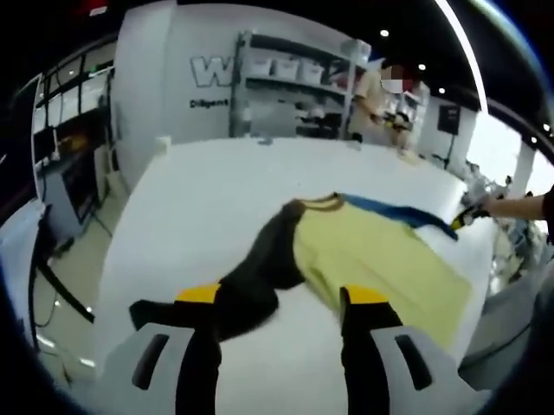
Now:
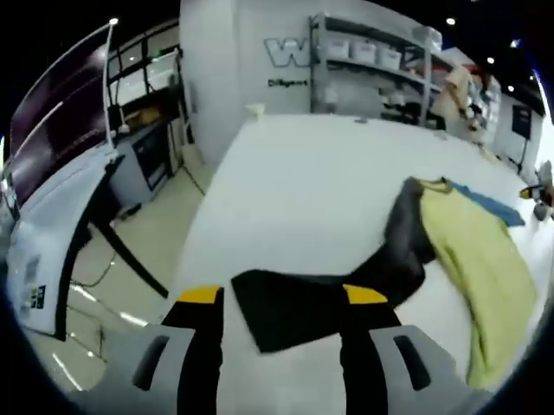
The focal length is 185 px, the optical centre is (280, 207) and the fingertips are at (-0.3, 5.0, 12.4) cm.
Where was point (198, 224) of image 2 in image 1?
[108, 264]
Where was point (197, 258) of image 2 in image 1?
[108, 294]
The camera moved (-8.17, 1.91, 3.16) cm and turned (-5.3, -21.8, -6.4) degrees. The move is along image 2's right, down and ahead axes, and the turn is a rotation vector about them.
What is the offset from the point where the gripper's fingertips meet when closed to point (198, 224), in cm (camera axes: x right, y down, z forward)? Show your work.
In image 1: (108, 264)
Lens distortion: too large to triangulate
Depth by eye: about 30.5 cm
Right of the camera: about -14.6 cm
Down from the camera: about 2.9 cm
Offset = (right, down, depth) - fingertips = (-14.6, 2.9, 30.5) - (-0.3, 5.0, 12.4) = (-14.3, -2.1, 18.1) cm
Between the fingers? no
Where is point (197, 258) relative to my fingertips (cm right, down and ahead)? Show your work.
In image 1: (108, 294)
Lens distortion: too large to triangulate
Depth by eye: about 24.1 cm
Right of the camera: about -12.0 cm
Down from the camera: about 7.4 cm
Offset = (right, down, depth) - fingertips = (-12.0, 7.4, 24.1) - (-0.3, 5.0, 12.4) = (-11.7, 2.4, 11.7) cm
Between the fingers? no
